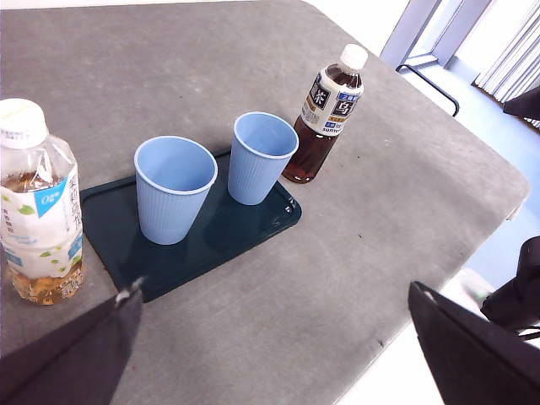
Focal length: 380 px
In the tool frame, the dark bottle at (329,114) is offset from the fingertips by 6.9 centimetres right, 0.4 centimetres up and 40.8 centimetres forward.
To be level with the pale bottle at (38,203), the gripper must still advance 13.9 centimetres.
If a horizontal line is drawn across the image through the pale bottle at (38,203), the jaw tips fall below it.
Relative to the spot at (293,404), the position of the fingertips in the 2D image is higher.
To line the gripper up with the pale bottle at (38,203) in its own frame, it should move 16.2 centimetres left and 2.1 centimetres down.
